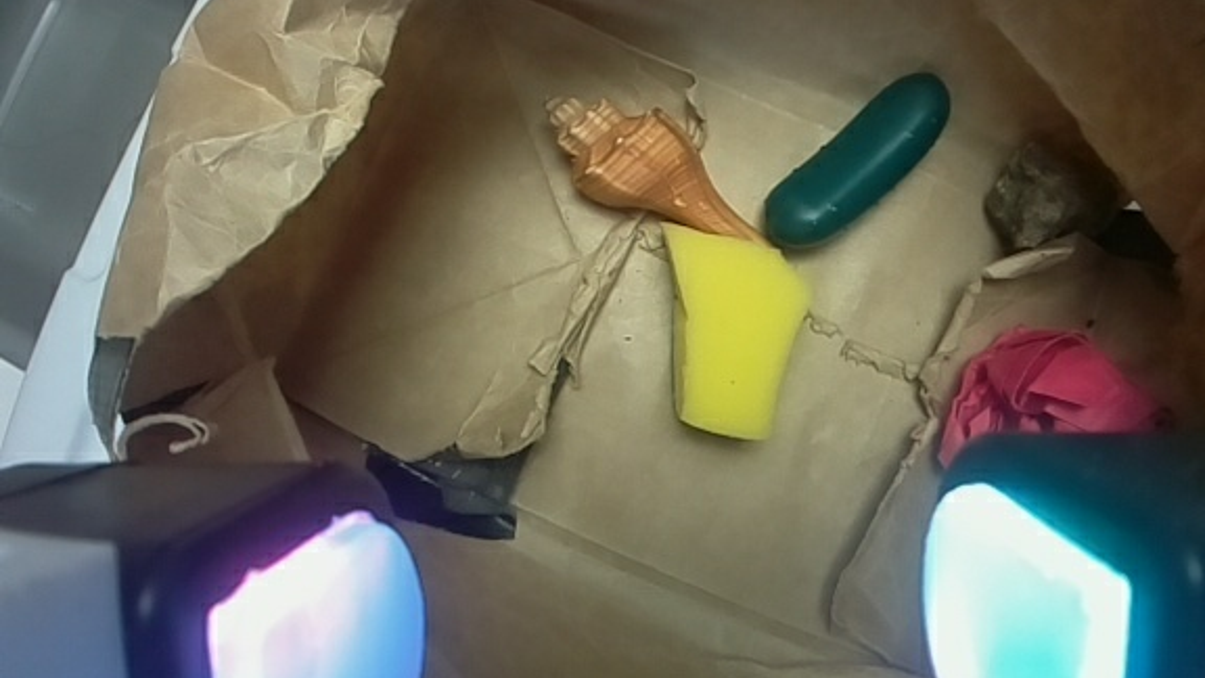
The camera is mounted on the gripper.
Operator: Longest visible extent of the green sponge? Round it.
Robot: Approximately 6cm.
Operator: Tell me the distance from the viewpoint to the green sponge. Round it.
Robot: Approximately 19cm.
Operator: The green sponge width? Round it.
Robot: Approximately 4cm.
